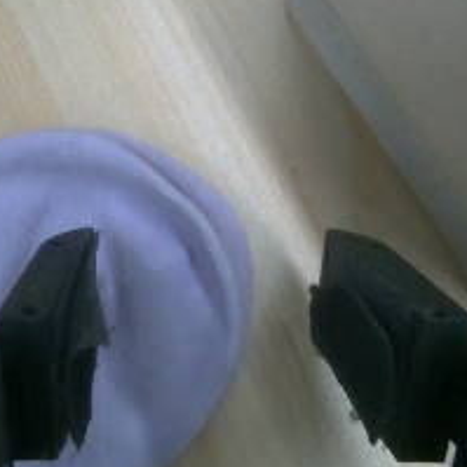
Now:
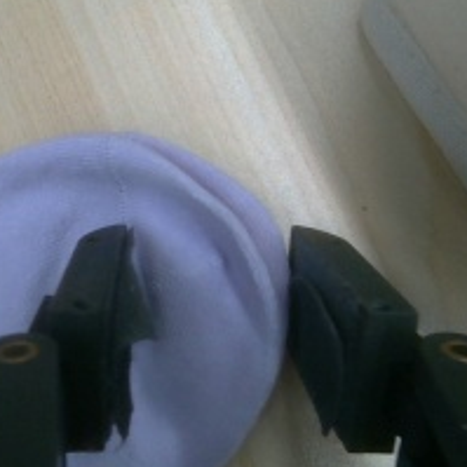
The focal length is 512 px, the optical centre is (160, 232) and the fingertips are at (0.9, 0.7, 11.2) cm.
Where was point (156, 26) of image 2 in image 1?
[96, 7]
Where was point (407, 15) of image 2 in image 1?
out of view
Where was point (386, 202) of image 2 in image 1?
[314, 165]
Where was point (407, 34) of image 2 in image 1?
[327, 9]
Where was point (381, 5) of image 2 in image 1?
out of view
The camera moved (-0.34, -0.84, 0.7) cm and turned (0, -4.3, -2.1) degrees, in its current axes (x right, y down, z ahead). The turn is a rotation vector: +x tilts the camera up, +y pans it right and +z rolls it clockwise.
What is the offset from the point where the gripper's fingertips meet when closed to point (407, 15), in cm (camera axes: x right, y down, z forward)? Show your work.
In image 1: out of view, so can't triangulate
Depth ≈ 11.1 cm
Right of the camera = (x - centre x) * depth / focal length = (407 - 160) * 11.1 / 512 = 5.4 cm
Down from the camera = (y - centre y) * depth / focal length = (15 - 232) * 11.1 / 512 = -4.7 cm
Offset = (right, down, depth) - fingertips = (5.4, -4.7, 11.1) - (0.9, 0.7, 11.2) = (4.5, -5.4, -0.1) cm
Is that point where the fingertips would close? no
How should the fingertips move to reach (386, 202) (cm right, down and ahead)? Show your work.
In image 1: (314, 165)
Lens distortion: small
Without the rotation = (314, 165) rotated by (0, 4.3, 2.1) degrees = (359, 170)
Parallax in y = 170 - 202 = -32 px
Pixels from centre = 170 - 232 = -62 px
Depth = (focal length * move down - pixels from centre * move ahead) / parallax = (512 * (-0.84) - (-62) * 0.7) / (-32) = (-430.08 - (-43.4)) / (-32) = -386.68 / (-32) = 12.1 cm
Right of the camera = (x - centre x) * depth / focal length = (386 - 160) * 12.1 / 512 = 5.3 cm
Down from the camera = (y - centre y) * depth / focal length = (202 - 232) * 12.1 / 512 = -0.7 cm
Offset = (right, down, depth) - fingertips = (5.3, -0.7, 12.1) - (0.9, 0.7, 11.2) = (4.4, -1.4, 0.9) cm
Is that point where the fingertips would close? maybe
